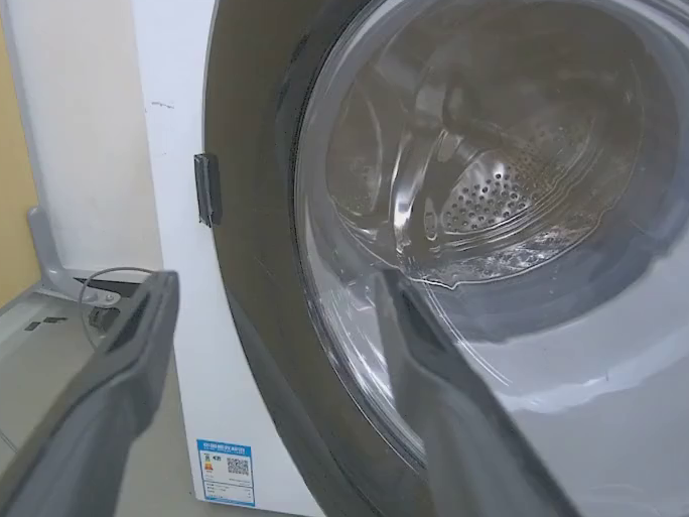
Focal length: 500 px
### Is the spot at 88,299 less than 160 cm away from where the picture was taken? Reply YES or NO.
YES.

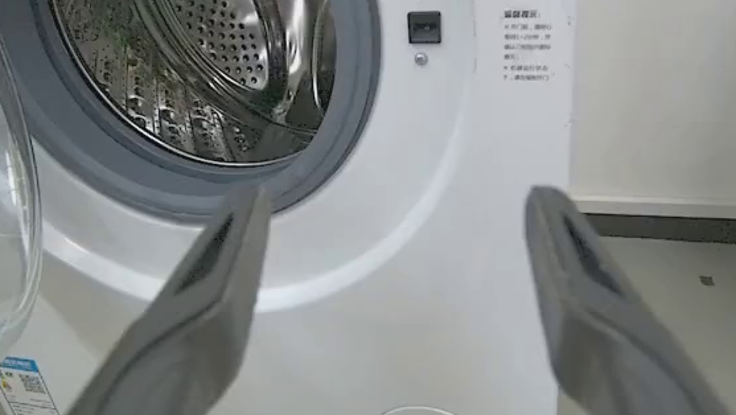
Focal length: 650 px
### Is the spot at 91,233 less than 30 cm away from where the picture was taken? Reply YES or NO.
NO.

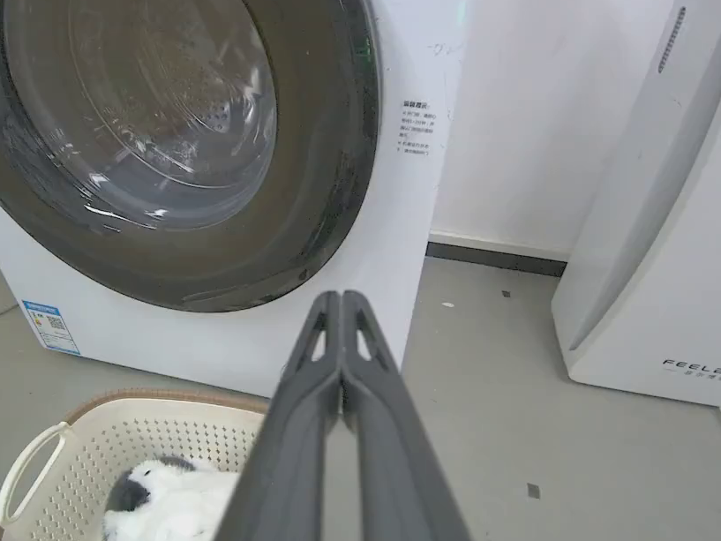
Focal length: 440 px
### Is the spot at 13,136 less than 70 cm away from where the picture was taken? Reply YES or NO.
YES.

